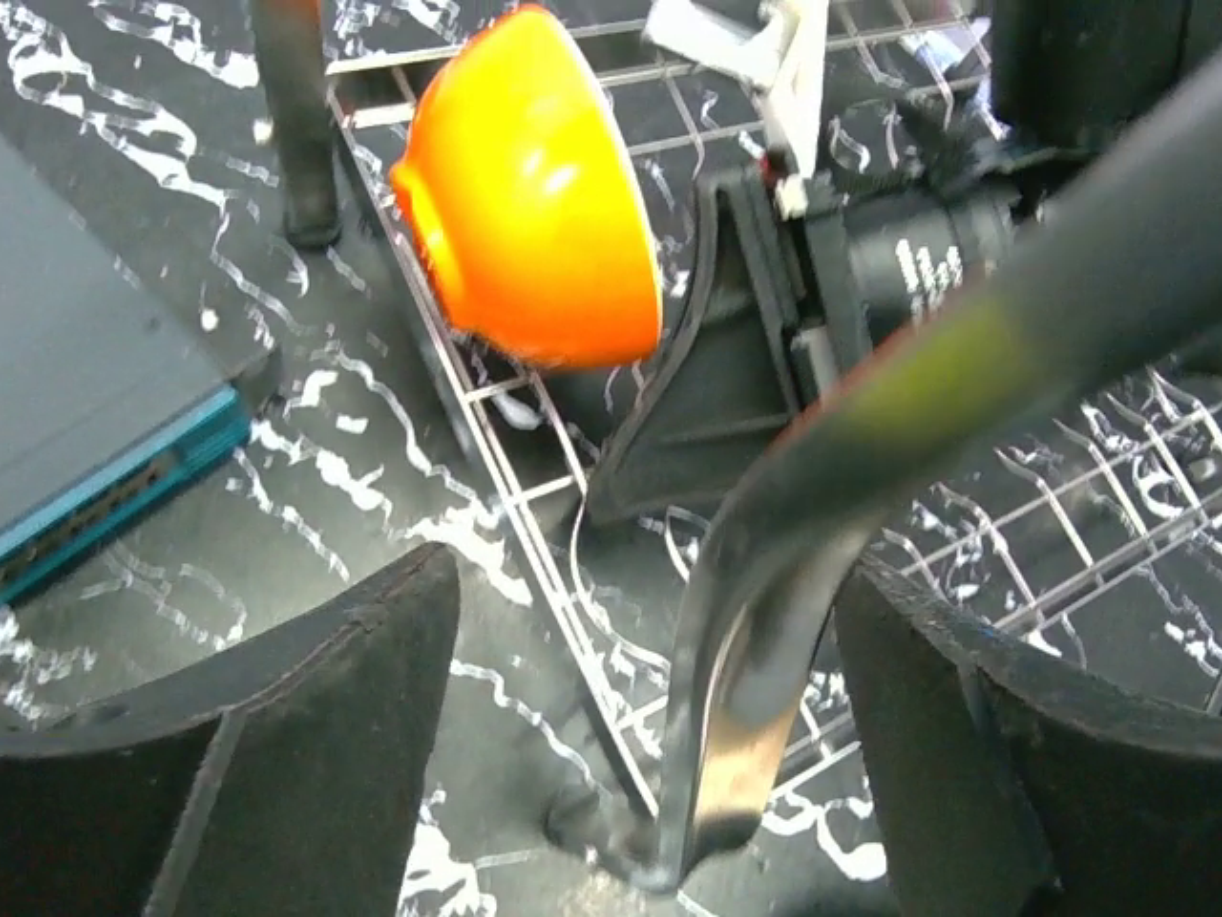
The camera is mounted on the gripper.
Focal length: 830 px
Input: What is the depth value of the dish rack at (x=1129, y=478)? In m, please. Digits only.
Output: 0.441
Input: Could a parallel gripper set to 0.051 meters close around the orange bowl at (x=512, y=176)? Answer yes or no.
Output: No
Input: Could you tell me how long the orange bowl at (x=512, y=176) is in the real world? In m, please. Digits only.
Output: 0.101
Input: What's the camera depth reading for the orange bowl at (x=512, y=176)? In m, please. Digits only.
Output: 0.227
